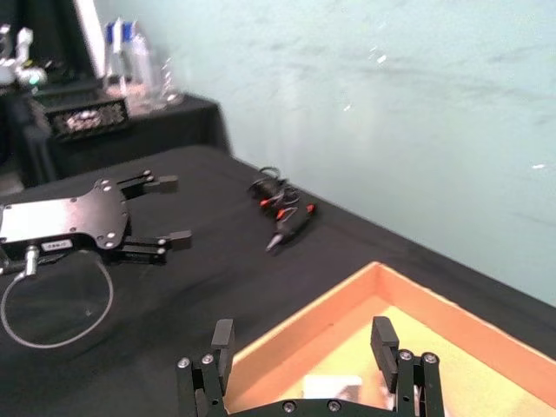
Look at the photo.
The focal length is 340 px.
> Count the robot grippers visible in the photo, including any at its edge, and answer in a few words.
Two grippers
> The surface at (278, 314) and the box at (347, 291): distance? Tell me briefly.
My estimate is 7.4 cm.
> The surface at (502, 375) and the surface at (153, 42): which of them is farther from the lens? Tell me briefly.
The surface at (153, 42) is farther.
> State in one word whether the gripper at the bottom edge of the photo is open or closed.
Open
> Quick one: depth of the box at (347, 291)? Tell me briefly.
33.0 cm or so.
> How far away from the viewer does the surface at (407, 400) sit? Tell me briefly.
The surface at (407, 400) sits about 11.5 cm away.
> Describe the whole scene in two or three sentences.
A black gripper reaches in from the bottom edge over an orange, wooden-looking open box that holds something white, on a table covered in black cloth. Another robot gripper with a looped cable is on the left, and a dark tool with orange-red parts and a cord lies near the pale blue-green wall. In the background, clear bottles with blue tops stand on another black-covered surface.
